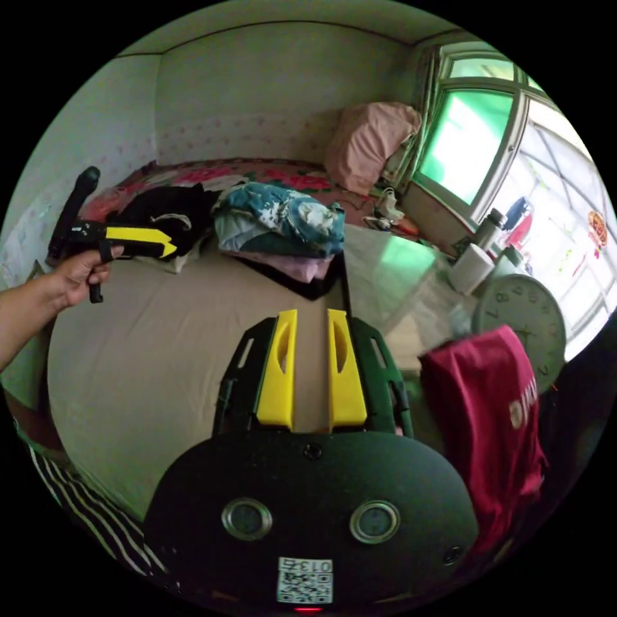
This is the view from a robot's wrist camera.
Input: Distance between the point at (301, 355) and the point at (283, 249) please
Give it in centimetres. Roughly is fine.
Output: 25
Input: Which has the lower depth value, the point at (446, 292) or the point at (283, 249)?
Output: point at (283, 249)
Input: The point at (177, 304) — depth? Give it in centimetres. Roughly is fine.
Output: 36
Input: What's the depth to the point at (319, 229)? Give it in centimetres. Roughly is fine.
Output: 40
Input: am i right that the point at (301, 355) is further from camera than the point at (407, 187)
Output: Nope.
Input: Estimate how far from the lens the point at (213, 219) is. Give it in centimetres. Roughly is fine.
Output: 46
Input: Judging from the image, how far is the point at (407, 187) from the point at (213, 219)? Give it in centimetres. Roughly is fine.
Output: 142
